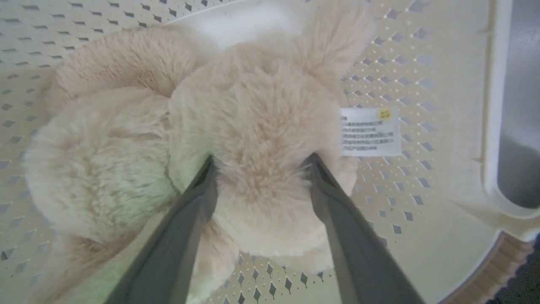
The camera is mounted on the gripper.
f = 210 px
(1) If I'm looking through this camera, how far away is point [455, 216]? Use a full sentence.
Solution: In camera coordinates, point [455, 216] has a depth of 0.113 m.
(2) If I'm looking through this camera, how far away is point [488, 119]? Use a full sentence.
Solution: In camera coordinates, point [488, 119] has a depth of 0.089 m.
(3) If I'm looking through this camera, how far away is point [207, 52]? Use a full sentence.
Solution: In camera coordinates, point [207, 52] has a depth of 0.186 m.
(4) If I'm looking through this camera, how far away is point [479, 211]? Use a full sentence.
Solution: In camera coordinates, point [479, 211] has a depth of 0.102 m.
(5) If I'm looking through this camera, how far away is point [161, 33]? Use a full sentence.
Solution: In camera coordinates, point [161, 33] has a depth of 0.161 m.
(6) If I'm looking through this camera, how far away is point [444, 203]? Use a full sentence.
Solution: In camera coordinates, point [444, 203] has a depth of 0.119 m.
